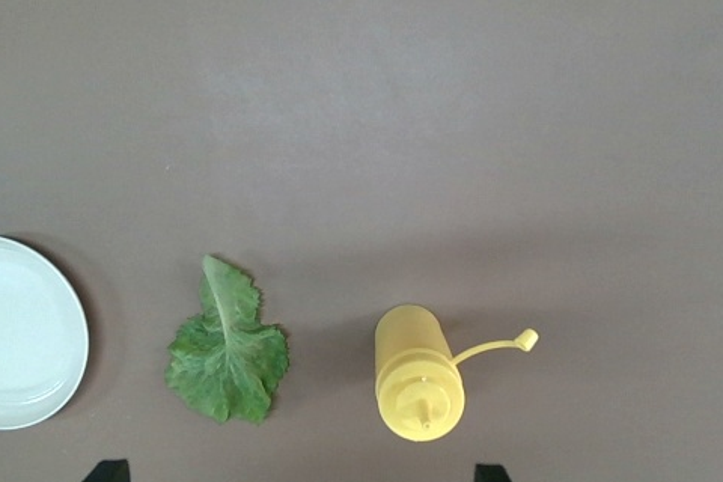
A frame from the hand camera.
Taking error as where the robot ended minus where it should be, in image x increasing rightward: if it should be at the yellow squeeze bottle near (419, 377) but ended at the leaf, is the error positive or negative?
Negative.

Which side of the yellow squeeze bottle near (419, 377), right or left as the camera sees it, would you poke so that it slides closer to the leaf?
Right.

